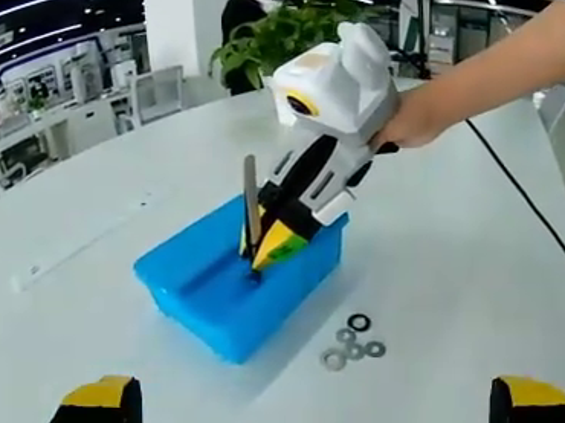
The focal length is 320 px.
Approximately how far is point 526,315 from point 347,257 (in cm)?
18.8

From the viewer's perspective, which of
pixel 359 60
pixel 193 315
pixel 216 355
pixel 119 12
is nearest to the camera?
pixel 359 60

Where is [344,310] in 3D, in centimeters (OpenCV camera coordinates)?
(5.1, 8.3, 25.8)

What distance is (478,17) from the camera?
4414 mm

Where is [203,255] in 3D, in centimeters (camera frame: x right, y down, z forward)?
(-7.9, 4.3, 31.5)

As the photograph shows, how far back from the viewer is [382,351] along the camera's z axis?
21.6cm

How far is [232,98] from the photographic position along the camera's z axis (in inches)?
49.59

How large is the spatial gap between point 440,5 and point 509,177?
20.949 feet

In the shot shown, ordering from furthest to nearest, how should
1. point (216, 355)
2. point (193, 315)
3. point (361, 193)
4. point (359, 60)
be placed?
point (361, 193) > point (216, 355) > point (193, 315) > point (359, 60)

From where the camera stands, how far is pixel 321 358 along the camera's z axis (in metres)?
0.220

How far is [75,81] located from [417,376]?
11.688 ft

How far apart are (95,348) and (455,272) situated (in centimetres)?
34.9

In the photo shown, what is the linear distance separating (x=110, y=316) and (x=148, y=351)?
0.070 meters

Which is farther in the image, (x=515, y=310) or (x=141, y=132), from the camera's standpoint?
(x=141, y=132)

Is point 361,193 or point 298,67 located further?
point 361,193

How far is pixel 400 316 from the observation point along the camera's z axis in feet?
0.800

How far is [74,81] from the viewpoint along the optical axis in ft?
8.487

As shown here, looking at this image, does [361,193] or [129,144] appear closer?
[361,193]

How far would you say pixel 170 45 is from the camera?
2937 millimetres

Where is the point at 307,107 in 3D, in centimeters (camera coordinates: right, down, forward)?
(1.6, -7.3, 21.7)

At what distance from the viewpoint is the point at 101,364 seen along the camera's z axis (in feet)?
0.727

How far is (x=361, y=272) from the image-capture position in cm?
29.9

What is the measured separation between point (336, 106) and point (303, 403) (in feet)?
0.655
